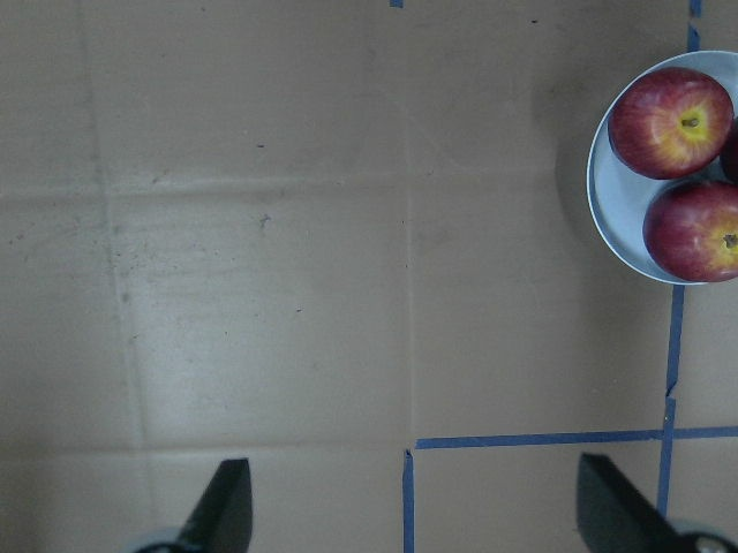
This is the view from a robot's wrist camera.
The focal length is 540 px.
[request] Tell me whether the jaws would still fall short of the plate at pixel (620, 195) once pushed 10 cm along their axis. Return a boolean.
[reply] True
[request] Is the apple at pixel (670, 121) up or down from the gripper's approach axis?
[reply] Up.
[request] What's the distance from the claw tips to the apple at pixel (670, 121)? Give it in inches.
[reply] Approx. 12.8 in.
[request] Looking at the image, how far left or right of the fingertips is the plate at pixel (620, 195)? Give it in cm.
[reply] Right by 19.0 cm.
